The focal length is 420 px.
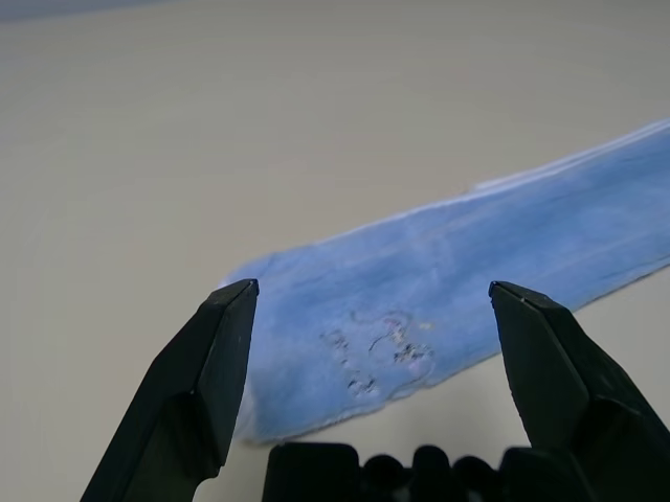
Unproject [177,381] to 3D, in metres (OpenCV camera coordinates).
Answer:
(-0.028, 0.022, 0.073)

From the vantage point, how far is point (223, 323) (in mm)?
89

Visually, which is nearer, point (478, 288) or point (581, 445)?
point (581, 445)

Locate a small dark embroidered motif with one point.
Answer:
(380, 352)

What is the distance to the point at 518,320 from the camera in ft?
0.34

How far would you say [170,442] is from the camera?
0.07m

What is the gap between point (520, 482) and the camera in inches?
2.33

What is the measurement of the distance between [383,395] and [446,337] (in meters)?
0.03

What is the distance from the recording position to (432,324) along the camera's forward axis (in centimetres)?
15.9

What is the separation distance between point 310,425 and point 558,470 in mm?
98

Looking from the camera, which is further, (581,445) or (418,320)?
(418,320)

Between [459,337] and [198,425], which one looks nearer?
[198,425]

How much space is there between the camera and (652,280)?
184 mm

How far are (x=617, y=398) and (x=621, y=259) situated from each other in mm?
138

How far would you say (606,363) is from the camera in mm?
80

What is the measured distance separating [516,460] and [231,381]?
6.0 cm

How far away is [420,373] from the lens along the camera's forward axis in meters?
0.15

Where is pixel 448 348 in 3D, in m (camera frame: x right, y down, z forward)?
(0.042, 0.035, 0.155)
